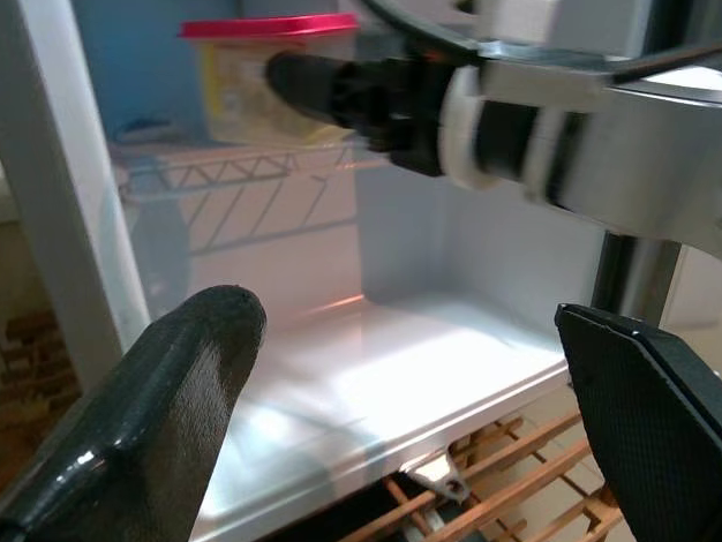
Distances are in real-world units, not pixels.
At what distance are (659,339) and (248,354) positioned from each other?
2.84 inches

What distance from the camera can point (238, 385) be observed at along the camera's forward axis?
0.089 m

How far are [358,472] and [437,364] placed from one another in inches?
4.97

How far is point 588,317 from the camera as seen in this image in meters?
0.090

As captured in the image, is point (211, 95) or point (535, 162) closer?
point (535, 162)

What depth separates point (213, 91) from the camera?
272 mm

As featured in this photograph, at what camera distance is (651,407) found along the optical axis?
0.071 meters

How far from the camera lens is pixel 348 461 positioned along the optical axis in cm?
33.9

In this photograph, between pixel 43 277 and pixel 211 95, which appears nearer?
pixel 43 277

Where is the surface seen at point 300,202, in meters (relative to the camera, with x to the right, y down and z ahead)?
(-0.058, -0.066, 0.451)

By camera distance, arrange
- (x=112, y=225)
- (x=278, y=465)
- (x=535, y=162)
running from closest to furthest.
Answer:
(x=535, y=162) < (x=112, y=225) < (x=278, y=465)

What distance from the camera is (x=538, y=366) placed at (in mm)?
419

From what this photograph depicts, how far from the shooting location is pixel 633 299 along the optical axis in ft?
1.258

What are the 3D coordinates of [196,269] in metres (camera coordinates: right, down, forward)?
(-0.145, -0.001, 0.416)

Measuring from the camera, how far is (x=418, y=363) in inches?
16.80

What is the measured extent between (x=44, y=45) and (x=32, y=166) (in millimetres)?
45

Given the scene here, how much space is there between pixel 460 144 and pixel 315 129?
107mm

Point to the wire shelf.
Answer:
[257,170]
